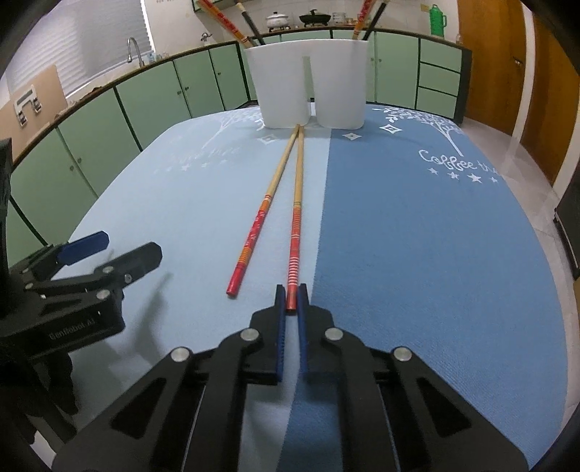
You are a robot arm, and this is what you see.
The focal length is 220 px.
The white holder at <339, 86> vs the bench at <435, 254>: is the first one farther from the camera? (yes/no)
Yes

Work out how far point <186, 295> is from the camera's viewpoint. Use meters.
Approx. 0.135 meters

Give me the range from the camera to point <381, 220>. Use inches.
Approx. 6.1 inches

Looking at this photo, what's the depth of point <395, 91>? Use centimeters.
Approx. 144.3 centimeters

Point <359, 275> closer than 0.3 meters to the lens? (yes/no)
Yes

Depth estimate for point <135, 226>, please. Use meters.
Approx. 0.191 meters

